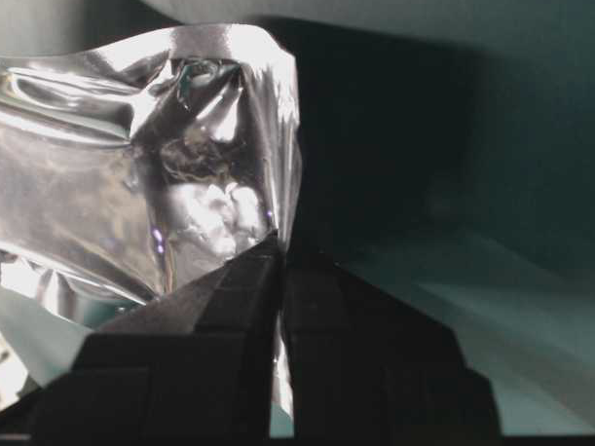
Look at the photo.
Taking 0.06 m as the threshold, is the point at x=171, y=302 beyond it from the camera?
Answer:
yes
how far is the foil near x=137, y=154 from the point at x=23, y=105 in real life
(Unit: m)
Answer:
0.054 m
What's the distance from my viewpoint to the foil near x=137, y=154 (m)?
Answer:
0.178 m
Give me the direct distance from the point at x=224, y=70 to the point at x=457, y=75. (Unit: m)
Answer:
0.056 m
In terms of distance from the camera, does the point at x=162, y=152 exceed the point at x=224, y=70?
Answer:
yes
